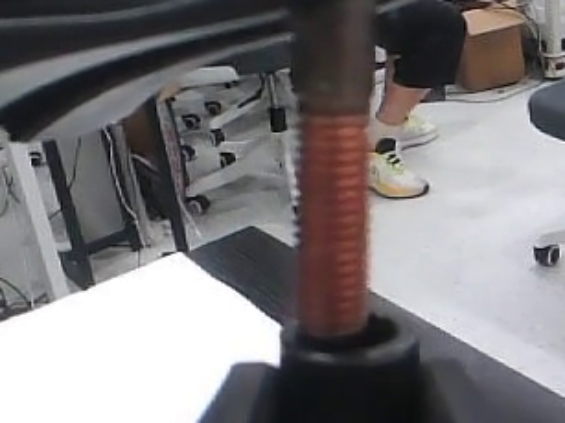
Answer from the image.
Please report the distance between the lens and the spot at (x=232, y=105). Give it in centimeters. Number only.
327.9
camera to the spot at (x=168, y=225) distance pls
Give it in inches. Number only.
102.2
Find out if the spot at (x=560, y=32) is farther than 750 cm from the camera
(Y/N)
N.
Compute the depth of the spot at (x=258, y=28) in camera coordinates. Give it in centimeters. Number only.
9.7
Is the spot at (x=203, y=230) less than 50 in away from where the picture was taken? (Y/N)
N.
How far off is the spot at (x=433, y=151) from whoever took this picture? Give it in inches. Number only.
111.9
